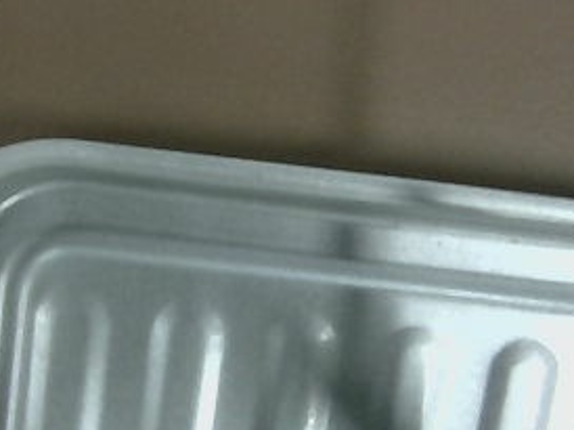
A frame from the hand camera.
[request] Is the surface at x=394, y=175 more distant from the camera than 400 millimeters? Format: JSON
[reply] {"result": false}
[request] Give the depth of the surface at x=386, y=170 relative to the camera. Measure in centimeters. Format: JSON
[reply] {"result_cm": 17.1}
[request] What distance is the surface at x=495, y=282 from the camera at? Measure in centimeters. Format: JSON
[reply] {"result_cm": 17.3}
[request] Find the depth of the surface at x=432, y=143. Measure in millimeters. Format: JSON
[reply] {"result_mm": 171}
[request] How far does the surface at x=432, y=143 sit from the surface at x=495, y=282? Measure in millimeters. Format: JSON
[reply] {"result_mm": 27}
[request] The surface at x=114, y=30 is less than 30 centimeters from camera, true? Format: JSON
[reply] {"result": true}
